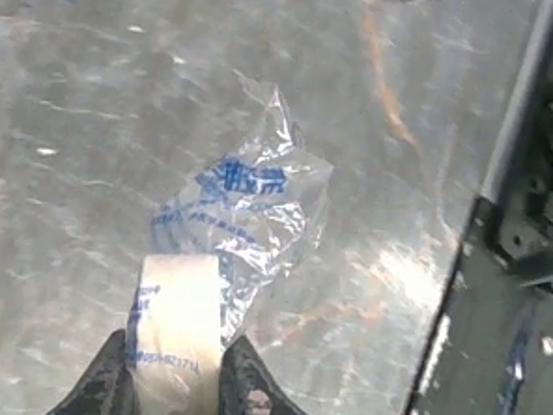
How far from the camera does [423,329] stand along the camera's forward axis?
1.427 ft

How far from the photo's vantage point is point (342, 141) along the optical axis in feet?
1.384

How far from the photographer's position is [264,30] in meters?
0.402

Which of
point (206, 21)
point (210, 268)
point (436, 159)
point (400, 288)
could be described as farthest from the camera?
point (436, 159)

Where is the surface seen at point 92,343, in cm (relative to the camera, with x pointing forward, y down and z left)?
(32.1, 5.5, 7.5)

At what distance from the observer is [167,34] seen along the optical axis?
367 mm

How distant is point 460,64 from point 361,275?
5.97 inches

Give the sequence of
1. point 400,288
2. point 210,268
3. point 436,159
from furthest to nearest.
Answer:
1. point 436,159
2. point 400,288
3. point 210,268

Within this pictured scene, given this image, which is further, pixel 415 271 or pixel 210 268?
pixel 415 271

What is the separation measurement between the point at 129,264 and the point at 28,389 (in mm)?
67

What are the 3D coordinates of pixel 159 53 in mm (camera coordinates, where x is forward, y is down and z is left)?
(363, -69, 53)

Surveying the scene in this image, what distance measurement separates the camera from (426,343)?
0.439m

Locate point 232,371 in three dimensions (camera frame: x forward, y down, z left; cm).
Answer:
(11.6, 2.4, 0.7)

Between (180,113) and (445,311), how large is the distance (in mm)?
186

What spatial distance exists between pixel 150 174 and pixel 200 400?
239 mm

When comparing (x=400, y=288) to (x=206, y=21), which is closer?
(x=206, y=21)

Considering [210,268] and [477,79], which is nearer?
[210,268]

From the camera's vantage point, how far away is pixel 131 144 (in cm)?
34.6

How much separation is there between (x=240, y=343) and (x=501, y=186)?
15.10 inches

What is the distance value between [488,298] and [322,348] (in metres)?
0.123

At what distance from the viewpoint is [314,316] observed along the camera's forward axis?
393 mm

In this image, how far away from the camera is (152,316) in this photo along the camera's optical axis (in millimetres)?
121

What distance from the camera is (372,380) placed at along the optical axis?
409 mm
